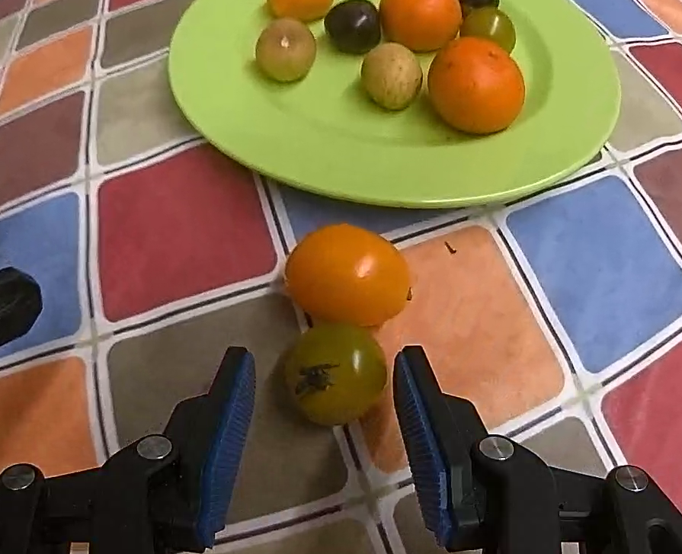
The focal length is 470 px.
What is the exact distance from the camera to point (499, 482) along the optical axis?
74mm

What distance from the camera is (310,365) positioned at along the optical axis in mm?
120

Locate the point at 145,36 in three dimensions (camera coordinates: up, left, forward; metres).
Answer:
(0.141, 0.116, 0.234)

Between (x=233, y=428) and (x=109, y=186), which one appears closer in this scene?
(x=233, y=428)

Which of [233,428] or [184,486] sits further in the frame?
[233,428]

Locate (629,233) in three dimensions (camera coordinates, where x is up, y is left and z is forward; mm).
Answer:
(15, -119, 167)

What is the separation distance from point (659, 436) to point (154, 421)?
0.17 meters

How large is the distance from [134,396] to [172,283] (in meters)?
0.04

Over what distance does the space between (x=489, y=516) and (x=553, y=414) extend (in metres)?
0.08

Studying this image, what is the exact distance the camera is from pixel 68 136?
197mm

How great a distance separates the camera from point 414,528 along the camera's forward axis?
0.12 metres

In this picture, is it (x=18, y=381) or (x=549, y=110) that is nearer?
(x=18, y=381)

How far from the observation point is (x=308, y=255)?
0.14m

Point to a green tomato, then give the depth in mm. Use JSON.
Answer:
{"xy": [334, 373], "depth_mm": 118}

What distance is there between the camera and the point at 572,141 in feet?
0.54

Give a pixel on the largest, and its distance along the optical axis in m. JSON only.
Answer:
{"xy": [475, 83], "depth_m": 0.160}

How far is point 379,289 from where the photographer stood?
0.438ft

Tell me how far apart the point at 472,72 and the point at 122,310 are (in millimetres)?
156

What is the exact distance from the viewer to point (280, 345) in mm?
150
